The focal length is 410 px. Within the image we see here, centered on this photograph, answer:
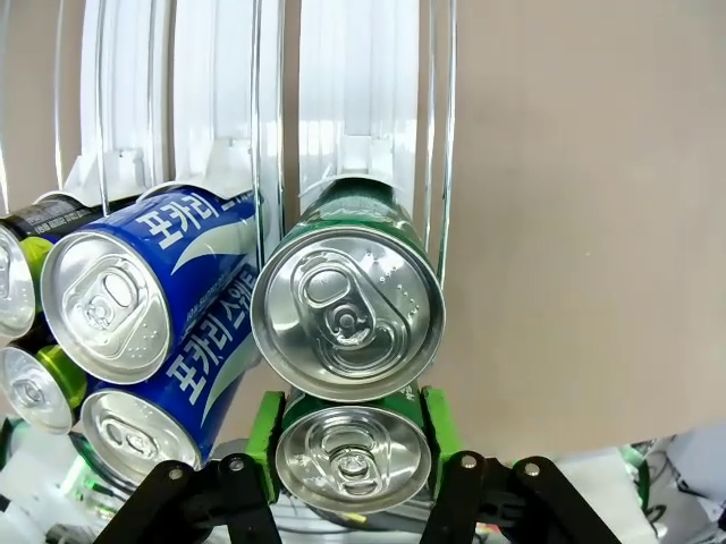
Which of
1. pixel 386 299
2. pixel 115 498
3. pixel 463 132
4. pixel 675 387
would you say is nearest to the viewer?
pixel 386 299

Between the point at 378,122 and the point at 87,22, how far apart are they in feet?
0.675

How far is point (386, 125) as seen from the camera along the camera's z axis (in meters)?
0.213

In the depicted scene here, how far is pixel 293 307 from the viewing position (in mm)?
106

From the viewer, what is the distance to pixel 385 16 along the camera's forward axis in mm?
190

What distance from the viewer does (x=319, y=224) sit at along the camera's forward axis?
0.105m

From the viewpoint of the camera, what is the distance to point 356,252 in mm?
102

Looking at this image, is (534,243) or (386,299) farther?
(534,243)

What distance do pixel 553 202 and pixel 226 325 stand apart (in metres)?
0.199

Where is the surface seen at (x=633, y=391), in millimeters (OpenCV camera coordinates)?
(228, 92, 289)

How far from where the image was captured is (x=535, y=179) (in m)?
0.229

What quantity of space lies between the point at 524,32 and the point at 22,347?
0.306 metres

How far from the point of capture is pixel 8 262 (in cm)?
12.0

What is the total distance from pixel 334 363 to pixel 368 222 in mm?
39

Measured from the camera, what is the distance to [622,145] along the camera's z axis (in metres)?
0.219

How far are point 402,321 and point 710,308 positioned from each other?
0.323m

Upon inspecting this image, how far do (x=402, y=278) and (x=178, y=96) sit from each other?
18.8cm

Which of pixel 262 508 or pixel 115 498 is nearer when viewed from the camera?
pixel 262 508

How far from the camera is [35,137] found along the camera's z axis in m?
0.216

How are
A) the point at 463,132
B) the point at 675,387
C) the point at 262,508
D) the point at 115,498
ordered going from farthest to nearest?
1. the point at 115,498
2. the point at 675,387
3. the point at 463,132
4. the point at 262,508

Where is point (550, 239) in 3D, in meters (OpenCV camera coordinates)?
(0.118, -0.027, 0.242)

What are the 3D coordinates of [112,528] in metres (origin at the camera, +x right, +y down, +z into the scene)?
(-0.057, 0.056, 0.070)

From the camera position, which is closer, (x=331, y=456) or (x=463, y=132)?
(x=331, y=456)
